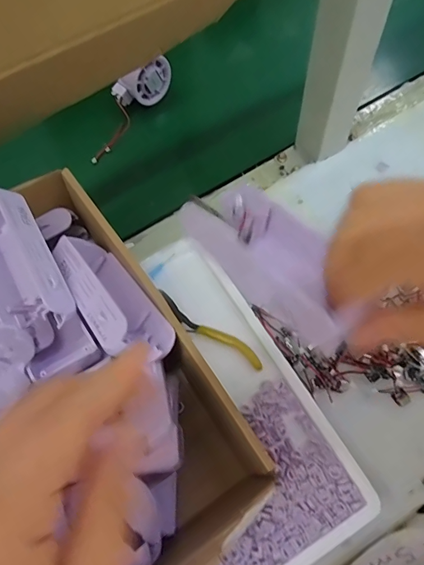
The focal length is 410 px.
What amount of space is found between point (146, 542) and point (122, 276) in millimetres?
174

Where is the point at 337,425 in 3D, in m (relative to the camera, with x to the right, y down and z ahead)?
(0.103, 0.117, 0.339)

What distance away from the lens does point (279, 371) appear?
1.116 feet

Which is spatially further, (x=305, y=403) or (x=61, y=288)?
(x=305, y=403)

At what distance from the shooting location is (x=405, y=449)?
0.329 m

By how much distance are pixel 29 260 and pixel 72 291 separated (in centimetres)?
3.3

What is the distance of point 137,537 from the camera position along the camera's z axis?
8.91 inches

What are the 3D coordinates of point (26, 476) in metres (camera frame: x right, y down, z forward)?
(-0.051, 0.053, 0.114)

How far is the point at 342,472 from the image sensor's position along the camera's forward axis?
307 millimetres

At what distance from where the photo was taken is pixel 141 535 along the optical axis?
9.04 inches

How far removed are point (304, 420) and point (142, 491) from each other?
141 mm

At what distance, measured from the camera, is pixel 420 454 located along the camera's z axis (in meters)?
0.328

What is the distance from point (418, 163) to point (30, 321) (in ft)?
1.360

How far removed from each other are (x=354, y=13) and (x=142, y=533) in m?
0.384

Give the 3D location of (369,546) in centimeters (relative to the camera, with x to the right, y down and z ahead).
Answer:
(11.8, 19.7, 30.9)

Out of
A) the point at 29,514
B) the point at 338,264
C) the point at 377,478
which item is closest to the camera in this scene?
the point at 29,514

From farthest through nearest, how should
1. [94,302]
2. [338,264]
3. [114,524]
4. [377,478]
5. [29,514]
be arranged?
1. [377,478]
2. [94,302]
3. [338,264]
4. [114,524]
5. [29,514]

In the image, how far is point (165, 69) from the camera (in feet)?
1.669

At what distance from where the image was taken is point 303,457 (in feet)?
1.030

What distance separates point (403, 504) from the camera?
312 millimetres

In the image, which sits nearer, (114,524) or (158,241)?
(114,524)

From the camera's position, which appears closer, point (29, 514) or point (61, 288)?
point (29, 514)

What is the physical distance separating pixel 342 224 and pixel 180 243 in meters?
0.231
